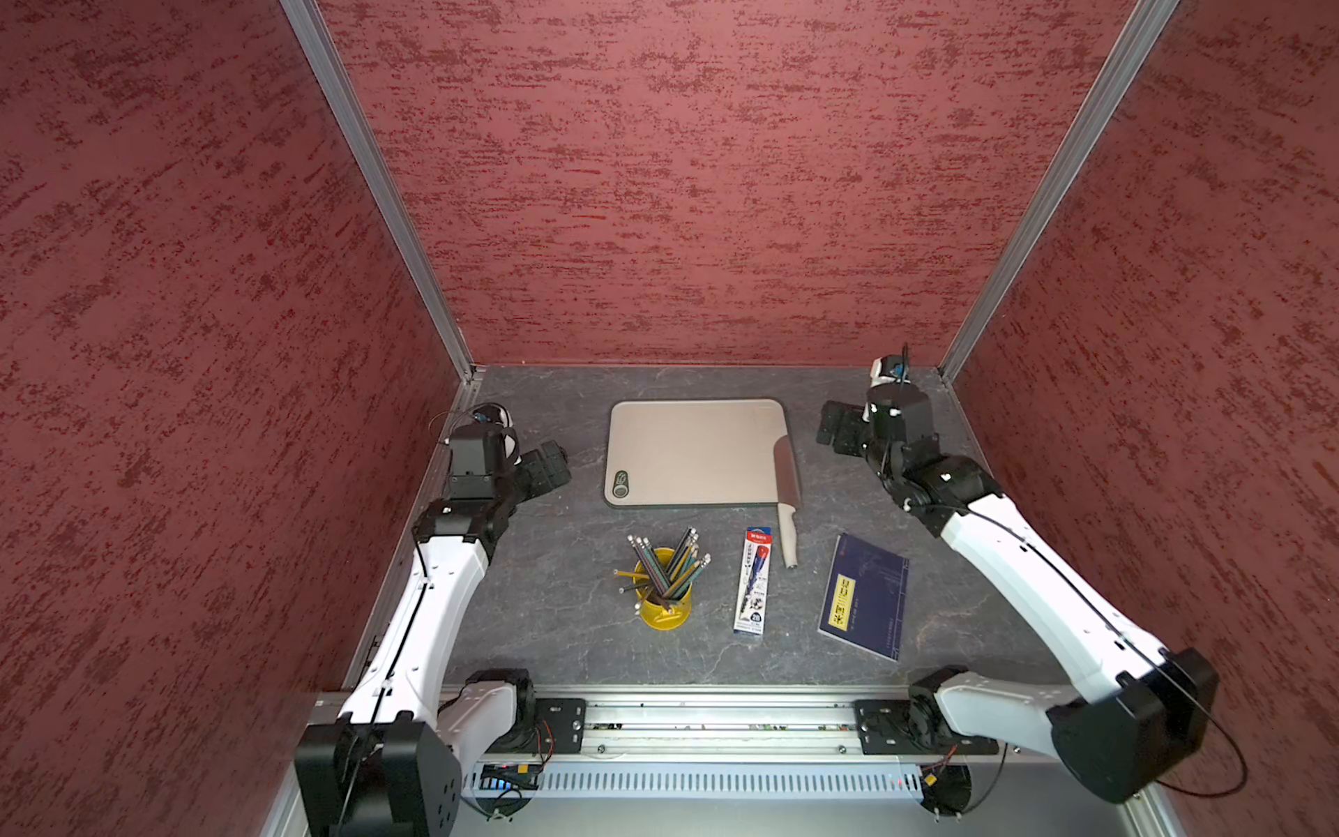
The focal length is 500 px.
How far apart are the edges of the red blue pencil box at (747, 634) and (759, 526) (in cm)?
19.2
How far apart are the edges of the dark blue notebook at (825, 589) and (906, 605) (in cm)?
14.1
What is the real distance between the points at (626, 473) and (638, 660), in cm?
35.3
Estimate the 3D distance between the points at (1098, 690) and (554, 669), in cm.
70.1
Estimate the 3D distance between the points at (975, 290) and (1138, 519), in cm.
55.1
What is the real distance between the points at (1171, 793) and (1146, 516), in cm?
38.0
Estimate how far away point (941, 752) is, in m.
0.73
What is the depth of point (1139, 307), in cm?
75.3
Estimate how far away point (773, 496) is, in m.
1.01
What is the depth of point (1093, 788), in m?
0.43
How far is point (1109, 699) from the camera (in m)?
0.39
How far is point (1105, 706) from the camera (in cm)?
39.6
